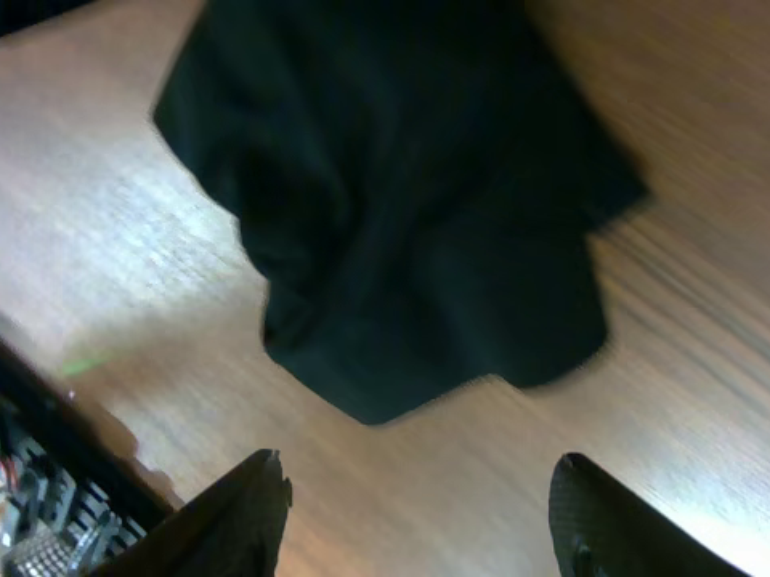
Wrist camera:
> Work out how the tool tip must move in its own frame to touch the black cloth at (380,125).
Move 1.8 cm to the left, 3.9 cm up and 17.8 cm forward.
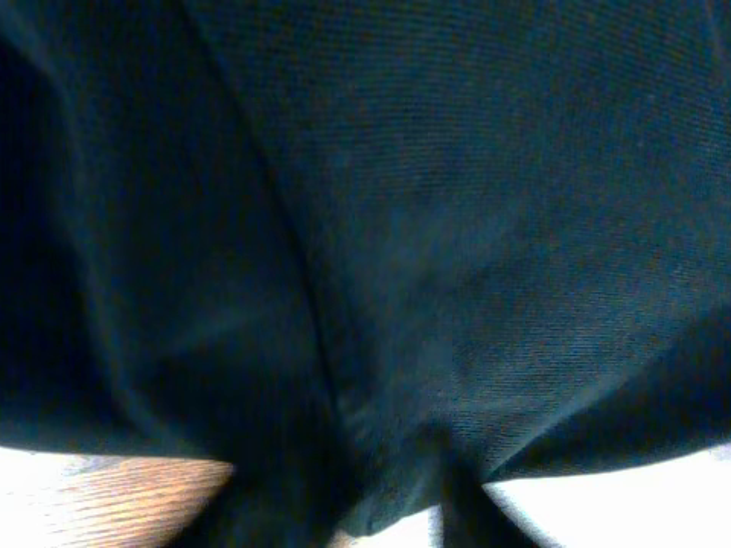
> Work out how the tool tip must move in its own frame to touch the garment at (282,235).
Move 1.3 cm to the left, 3.9 cm up and 1.4 cm forward.
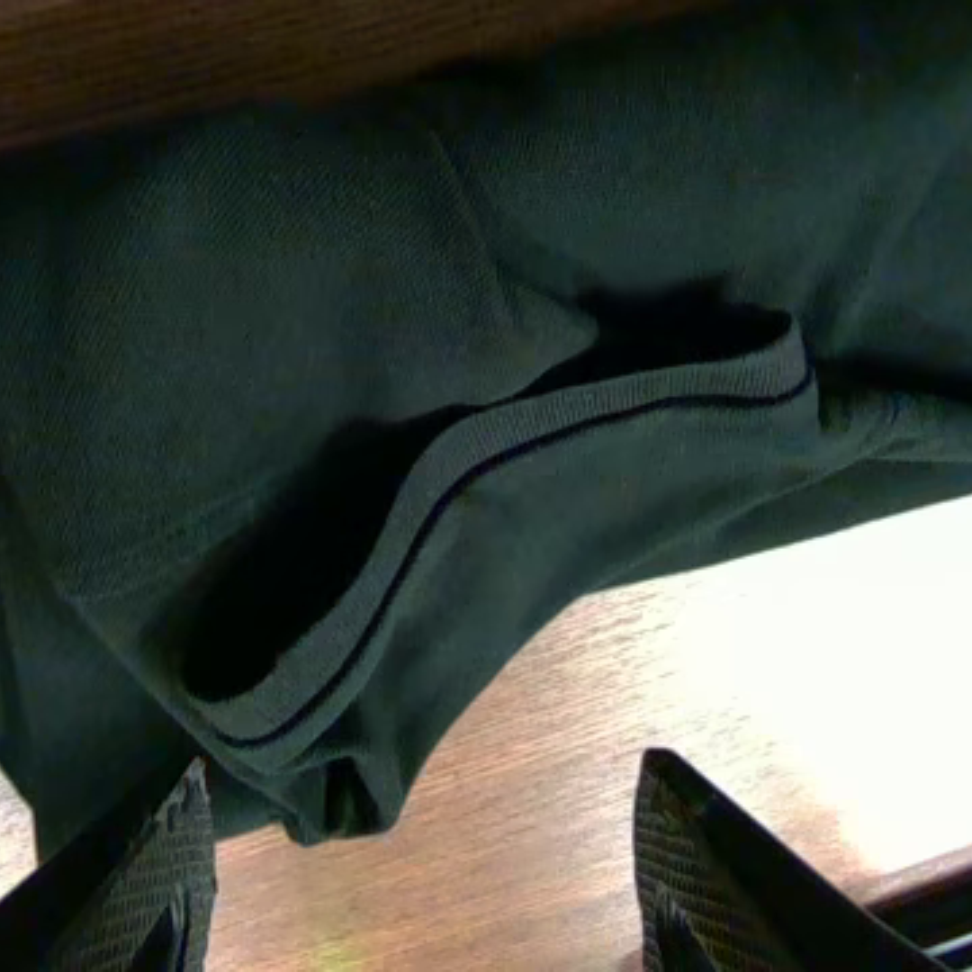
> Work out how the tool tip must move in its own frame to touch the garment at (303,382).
Move 2.1 cm to the left, 2.1 cm up and 7.5 cm forward.
